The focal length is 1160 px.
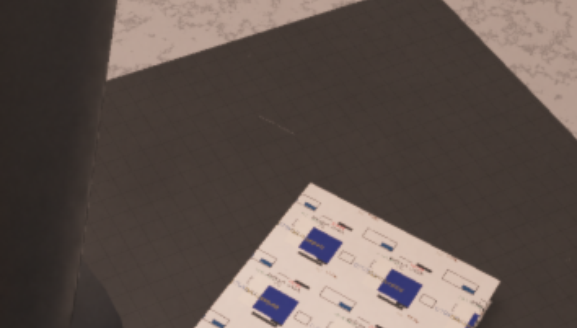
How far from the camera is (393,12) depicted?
1168 mm

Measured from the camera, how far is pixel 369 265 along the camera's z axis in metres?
0.921

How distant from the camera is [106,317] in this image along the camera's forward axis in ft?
2.215

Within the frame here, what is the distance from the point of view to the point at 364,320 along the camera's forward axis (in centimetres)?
88.6

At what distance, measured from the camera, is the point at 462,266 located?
36.64 inches

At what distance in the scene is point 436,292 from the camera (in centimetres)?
91.1

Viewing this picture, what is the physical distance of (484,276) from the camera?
3.042 feet

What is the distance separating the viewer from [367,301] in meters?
0.898

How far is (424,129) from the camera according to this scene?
1.065 metres
